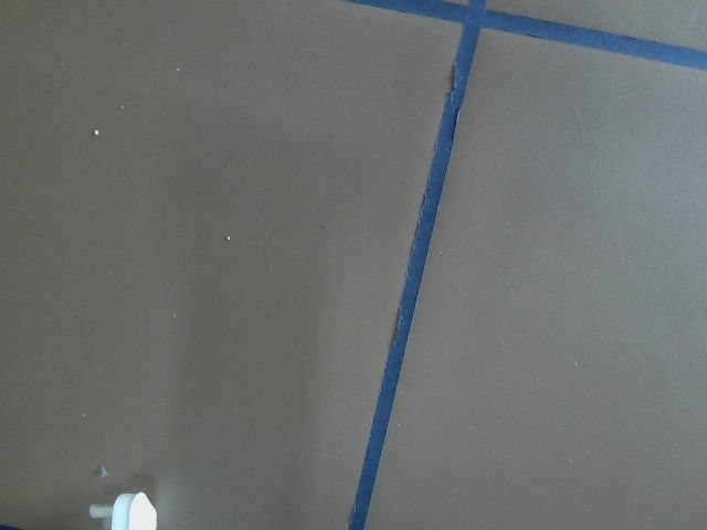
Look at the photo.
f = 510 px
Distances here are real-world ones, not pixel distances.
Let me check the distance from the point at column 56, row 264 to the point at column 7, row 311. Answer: 2.0 in
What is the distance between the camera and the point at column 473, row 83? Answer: 11.8 in
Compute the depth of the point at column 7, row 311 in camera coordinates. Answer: 13.5 in
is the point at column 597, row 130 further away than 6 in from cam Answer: yes
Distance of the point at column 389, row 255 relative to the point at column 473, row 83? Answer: 4.5 in
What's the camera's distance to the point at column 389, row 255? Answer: 12.5 in
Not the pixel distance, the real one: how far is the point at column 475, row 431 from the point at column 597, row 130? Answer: 7.8 in
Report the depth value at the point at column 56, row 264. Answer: 13.2 in
